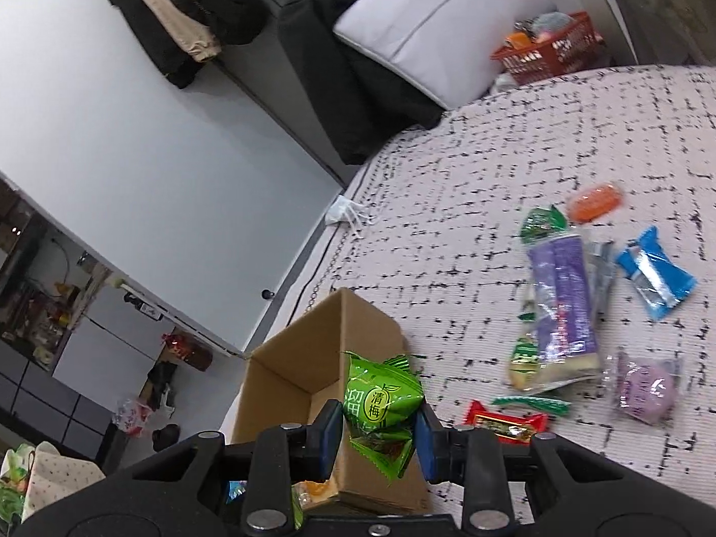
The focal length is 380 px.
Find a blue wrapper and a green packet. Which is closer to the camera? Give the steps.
Blue wrapper: at (663, 285), depth ~ 21.3 cm
Green packet: at (383, 393), depth ~ 13.0 cm
Compare the depths: 13.0 < 21.3
Closer to the camera: green packet
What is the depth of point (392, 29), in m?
0.510
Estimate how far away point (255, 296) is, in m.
1.535
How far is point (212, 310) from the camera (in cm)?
141.6
